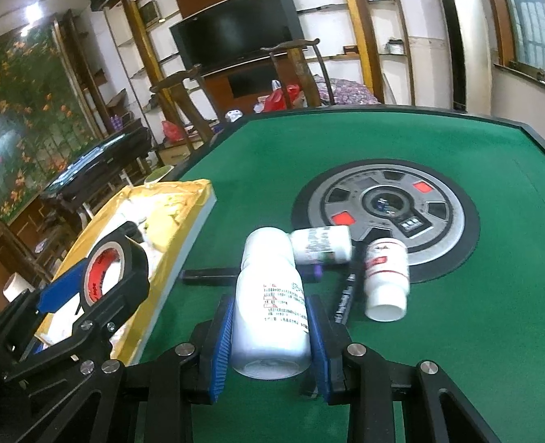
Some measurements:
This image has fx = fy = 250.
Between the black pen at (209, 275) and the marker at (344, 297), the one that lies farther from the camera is the black pen.
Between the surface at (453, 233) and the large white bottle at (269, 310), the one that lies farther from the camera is the surface at (453, 233).
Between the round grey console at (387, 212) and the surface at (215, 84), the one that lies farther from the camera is the surface at (215, 84).
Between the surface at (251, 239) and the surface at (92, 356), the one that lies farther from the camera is the surface at (251, 239).
